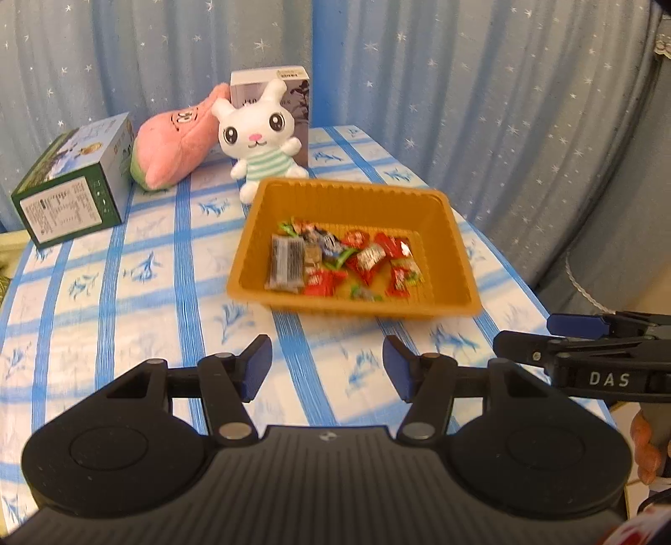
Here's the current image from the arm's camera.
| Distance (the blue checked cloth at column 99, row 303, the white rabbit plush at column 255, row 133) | 13.3 in |
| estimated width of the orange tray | 10.7 in |
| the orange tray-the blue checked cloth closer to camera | the blue checked cloth |
